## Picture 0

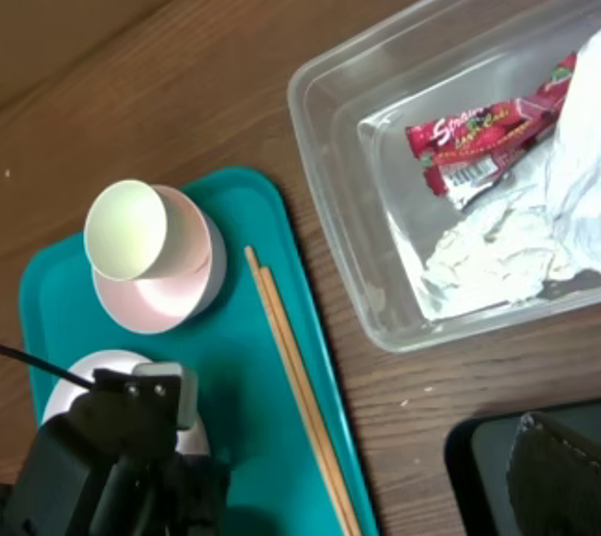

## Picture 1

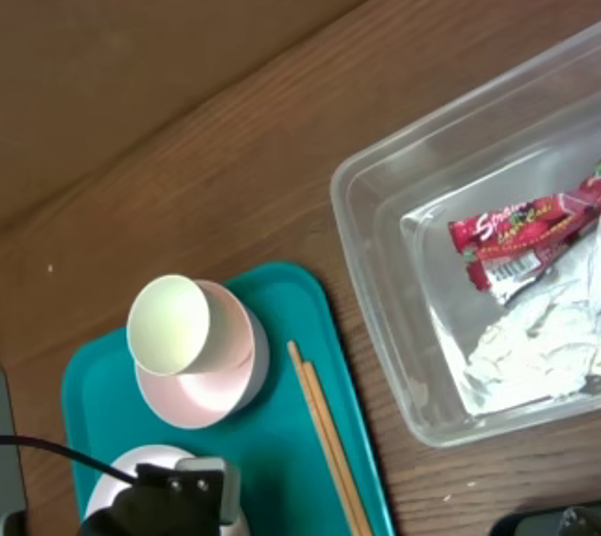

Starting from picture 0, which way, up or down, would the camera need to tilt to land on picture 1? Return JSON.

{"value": "up"}

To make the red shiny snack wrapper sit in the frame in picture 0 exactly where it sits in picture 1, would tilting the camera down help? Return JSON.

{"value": "no"}

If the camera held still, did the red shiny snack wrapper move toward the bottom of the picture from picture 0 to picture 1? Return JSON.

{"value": "yes"}

